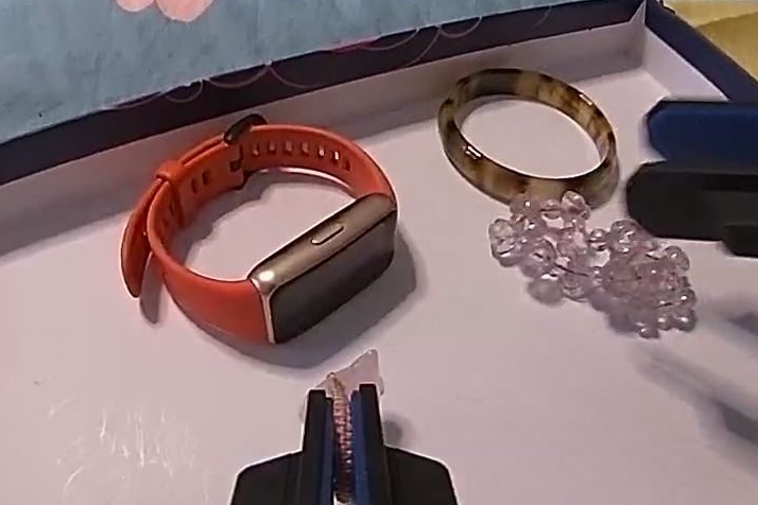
<question>Before the grasp: does the orange-strapped smartwatch at pixel column 296, row 286 fit within a 100 millimetres grip aperture? Write 1 for yes and 0 for no.</question>
<answer>1</answer>
<question>Depth reading at the orange-strapped smartwatch at pixel column 296, row 286 in millimetres? Answer in a sentence.</question>
<answer>From the viewpoint of this photo, the orange-strapped smartwatch at pixel column 296, row 286 is 149 millimetres away.</answer>
